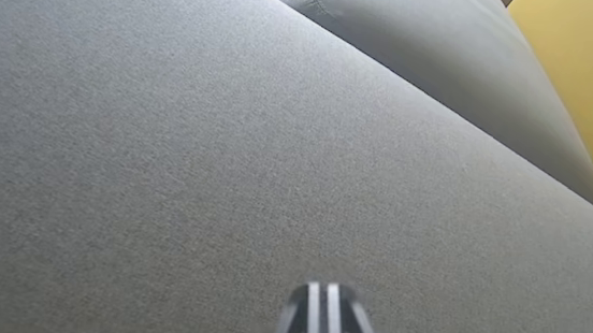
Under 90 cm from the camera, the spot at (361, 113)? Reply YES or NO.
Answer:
YES.
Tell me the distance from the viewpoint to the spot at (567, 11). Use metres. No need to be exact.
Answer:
Looks like 1.22 m.
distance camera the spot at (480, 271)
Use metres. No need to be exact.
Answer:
Approximately 0.31 m.
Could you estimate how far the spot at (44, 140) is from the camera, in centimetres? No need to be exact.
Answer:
Depth: 22 cm.
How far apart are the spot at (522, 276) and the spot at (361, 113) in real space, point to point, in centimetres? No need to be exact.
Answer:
Around 16 cm.
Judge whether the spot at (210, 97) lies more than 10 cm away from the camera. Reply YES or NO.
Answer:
YES.
